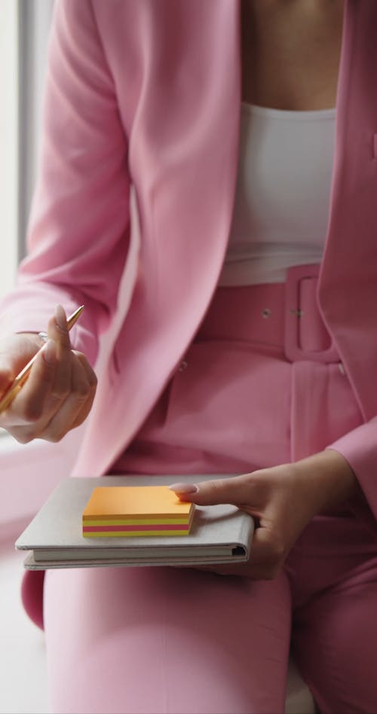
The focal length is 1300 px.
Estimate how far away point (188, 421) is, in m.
1.117
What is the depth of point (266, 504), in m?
1.009
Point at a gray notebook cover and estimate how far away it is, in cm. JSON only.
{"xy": [160, 550], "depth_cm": 91.7}
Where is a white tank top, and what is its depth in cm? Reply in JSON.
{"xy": [279, 193], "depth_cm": 112.1}
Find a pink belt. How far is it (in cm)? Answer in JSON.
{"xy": [274, 316], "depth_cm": 113.4}
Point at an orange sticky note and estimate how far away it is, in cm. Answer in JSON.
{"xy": [136, 512], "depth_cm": 92.6}
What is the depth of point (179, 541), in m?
0.913
